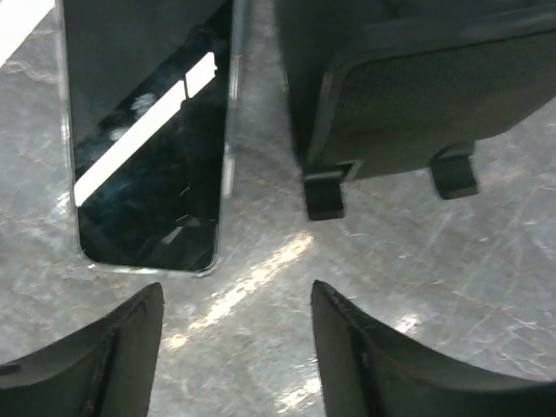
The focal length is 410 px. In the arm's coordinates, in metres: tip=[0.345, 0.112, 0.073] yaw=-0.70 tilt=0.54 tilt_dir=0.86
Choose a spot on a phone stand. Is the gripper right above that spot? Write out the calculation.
Phone stand: at (433, 83)
Spot straight below the gripper: (238, 236)
Offset right in the picture: about 0.046 m
Offset up in the picture: about 0.071 m
Picture right, in the arm's axes = (cos(yaw), sin(yaw)) = (cos(-0.70), sin(-0.70)) = (0.765, -0.644)
Picture up, in the arm's axes = (-sin(yaw), cos(yaw)) = (0.644, 0.765)
Move = offset right * picture right + offset up * picture up = 0.046 * (0.765, -0.644) + 0.071 * (0.644, 0.765) = (0.081, 0.025) m
New position = tip + move = (0.345, 0.112) + (0.081, 0.025) = (0.426, 0.137) m
Length of the move = sqrt(0.081^2 + 0.025^2) = 0.085 m
Lined up (within 0.02 m)? 0.085 >= 0.02, so no
